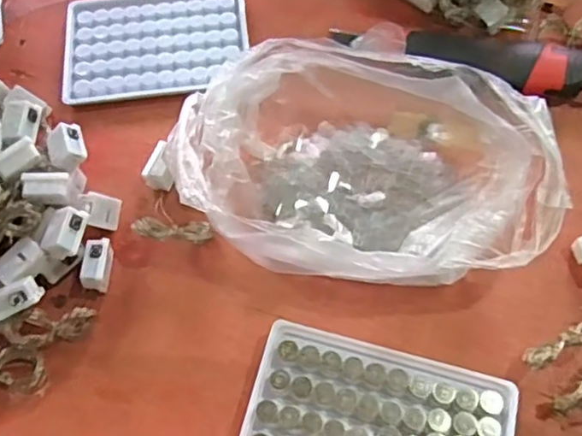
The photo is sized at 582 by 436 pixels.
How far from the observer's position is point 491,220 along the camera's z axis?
33.6cm

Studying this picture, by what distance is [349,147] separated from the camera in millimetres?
409

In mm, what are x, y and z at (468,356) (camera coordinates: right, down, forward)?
(97, 75, 353)

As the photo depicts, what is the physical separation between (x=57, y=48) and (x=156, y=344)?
23.3 cm

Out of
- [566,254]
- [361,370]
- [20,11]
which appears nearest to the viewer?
[361,370]

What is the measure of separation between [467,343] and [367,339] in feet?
0.181

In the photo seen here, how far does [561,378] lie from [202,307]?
199 millimetres

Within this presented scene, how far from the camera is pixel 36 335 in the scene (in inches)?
13.78

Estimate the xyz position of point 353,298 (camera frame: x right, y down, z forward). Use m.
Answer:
(0.036, 0.046, 0.369)

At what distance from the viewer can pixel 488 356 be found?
0.352m

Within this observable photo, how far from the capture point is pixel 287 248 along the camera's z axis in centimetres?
34.3

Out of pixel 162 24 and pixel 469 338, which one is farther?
pixel 162 24

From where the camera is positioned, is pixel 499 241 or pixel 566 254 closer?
pixel 499 241

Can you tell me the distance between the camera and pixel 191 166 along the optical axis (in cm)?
34.7

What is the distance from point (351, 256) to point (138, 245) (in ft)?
0.441

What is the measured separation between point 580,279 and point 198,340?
0.221 metres

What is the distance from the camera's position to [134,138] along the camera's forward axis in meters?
0.425

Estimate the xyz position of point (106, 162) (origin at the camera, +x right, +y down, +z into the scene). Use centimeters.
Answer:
(-12.1, -3.6, 41.1)

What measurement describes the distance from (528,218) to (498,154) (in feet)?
0.156

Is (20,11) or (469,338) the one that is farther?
(20,11)

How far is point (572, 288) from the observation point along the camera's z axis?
36.9 cm

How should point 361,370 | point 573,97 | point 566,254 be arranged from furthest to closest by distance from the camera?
point 573,97 > point 566,254 > point 361,370

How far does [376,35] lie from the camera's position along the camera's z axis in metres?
0.361
